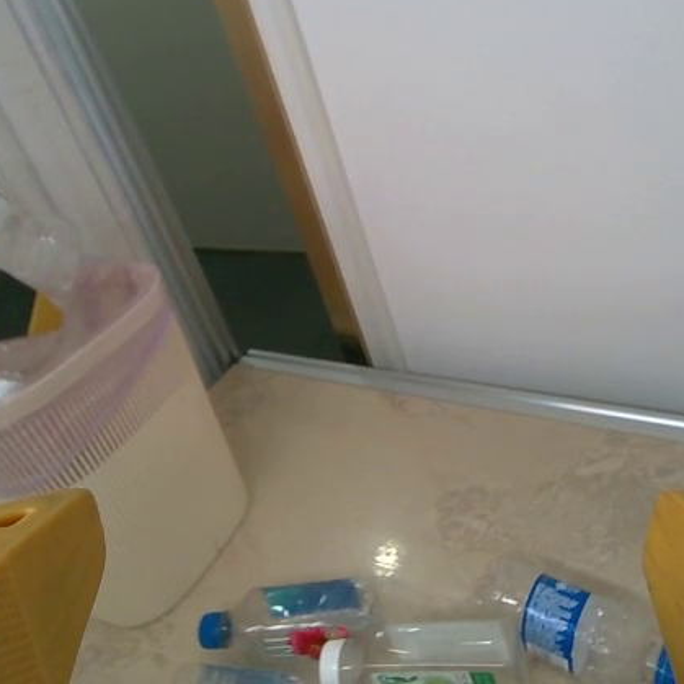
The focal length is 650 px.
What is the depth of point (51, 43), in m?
0.83
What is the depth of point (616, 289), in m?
0.71
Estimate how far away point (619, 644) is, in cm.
47.6
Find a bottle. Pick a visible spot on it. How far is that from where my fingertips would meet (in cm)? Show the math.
Where the fingertips would meet: at (373, 520), depth ≈ 9.4 cm
Bottle: at (268, 614), depth ≈ 57.4 cm
Forward = object depth - fingertip depth = 57.4 - 9.4 = 48.0 cm
Right of the fingertips ≈ -9.0 cm
Down from the fingertips ≈ 25.9 cm
Straight-line distance = sqrt(forward^2 + right^2 + down^2) = sqrt(48.0^2 + (-9.0)^2 + 25.9^2) = 55.3 cm
